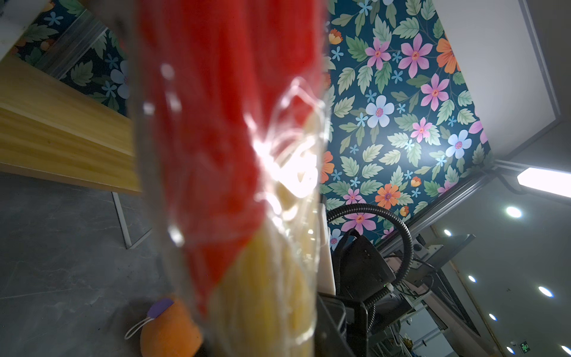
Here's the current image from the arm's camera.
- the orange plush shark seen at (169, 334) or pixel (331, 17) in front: the orange plush shark seen at (169, 334)
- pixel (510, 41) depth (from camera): 23.0 inches
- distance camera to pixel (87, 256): 13.9 inches
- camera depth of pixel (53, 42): 18.3 inches
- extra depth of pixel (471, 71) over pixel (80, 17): 5.4 inches
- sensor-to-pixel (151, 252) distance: 18.6 inches
